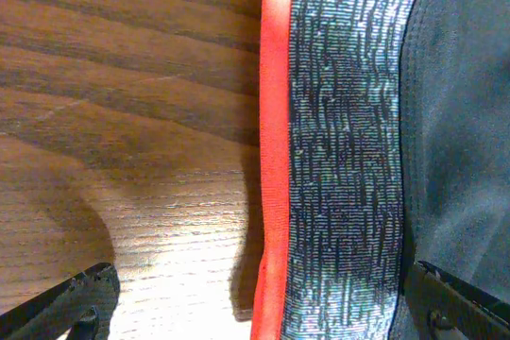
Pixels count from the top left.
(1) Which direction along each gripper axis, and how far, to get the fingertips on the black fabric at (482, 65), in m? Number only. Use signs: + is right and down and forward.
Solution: [0.090, -0.056, 0.061]
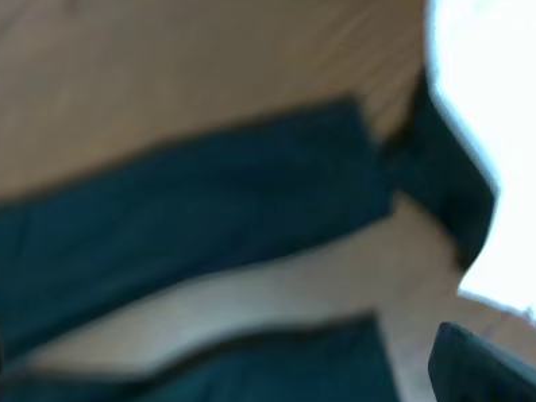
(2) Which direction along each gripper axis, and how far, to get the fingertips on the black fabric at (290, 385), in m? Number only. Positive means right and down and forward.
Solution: [0.064, 0.241, 0.209]
